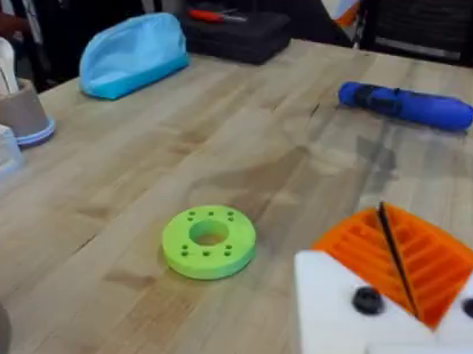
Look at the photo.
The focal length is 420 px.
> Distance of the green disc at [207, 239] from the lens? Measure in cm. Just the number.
41.3
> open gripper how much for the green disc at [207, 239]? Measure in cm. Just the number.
8.4
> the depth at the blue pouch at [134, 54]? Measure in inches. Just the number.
27.0
